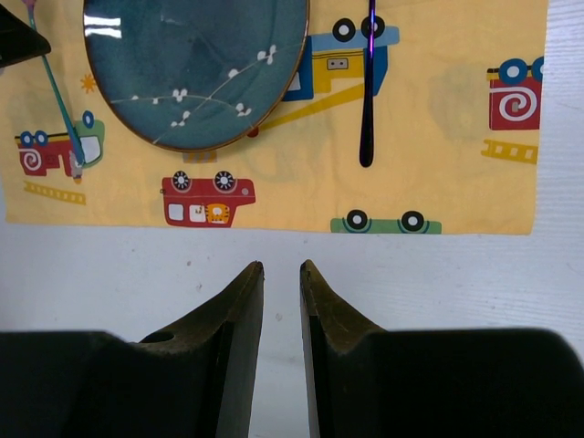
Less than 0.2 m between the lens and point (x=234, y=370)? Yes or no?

yes

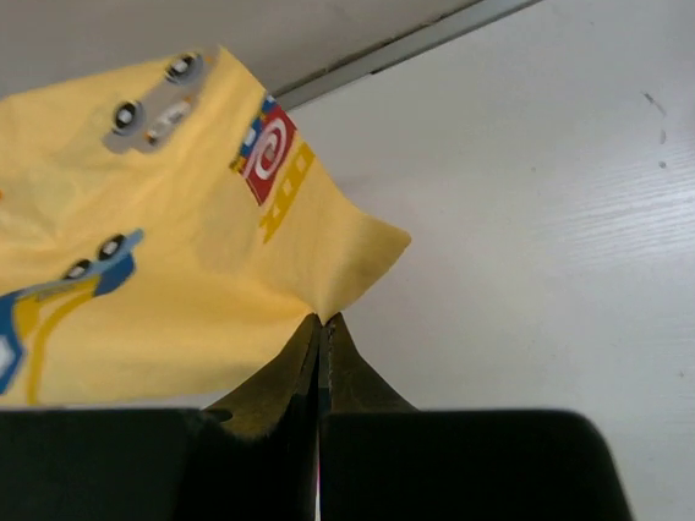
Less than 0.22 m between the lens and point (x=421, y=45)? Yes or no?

no

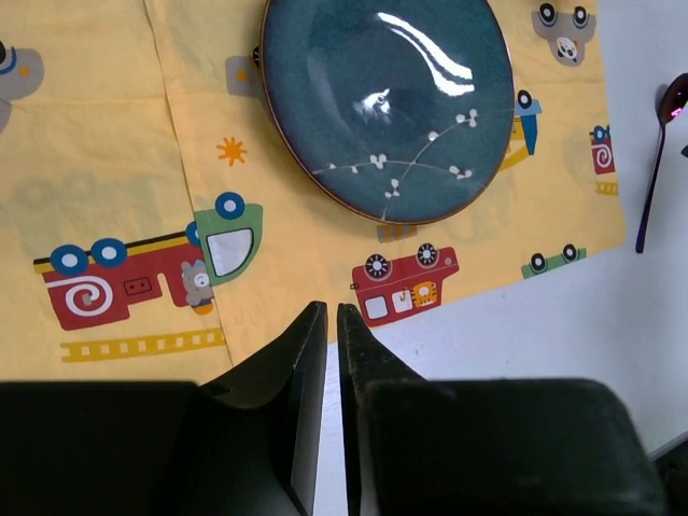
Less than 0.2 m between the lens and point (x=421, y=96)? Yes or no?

no

